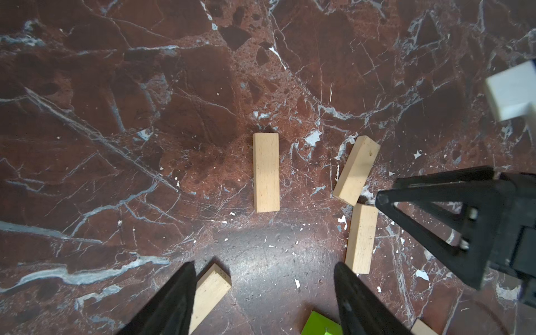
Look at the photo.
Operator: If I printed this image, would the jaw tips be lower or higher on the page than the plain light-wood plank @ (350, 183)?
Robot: Lower
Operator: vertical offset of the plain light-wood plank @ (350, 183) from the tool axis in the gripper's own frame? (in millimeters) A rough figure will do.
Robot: Down 25 millimetres
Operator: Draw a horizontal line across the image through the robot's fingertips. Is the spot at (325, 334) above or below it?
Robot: Below
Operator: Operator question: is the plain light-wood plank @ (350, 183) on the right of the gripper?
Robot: Yes
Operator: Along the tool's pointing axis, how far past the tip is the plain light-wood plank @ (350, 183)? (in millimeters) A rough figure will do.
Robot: 124 millimetres
